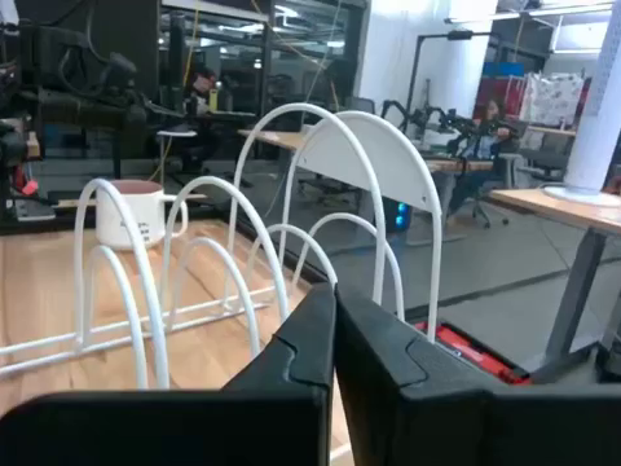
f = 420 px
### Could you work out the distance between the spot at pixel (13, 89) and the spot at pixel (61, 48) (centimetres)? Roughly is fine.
about 9 cm

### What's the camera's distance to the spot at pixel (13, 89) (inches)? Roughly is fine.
about 22 in

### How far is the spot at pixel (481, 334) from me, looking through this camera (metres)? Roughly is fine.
about 2.17 m

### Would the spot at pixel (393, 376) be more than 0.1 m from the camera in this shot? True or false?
false

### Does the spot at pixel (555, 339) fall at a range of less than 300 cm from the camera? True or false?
true

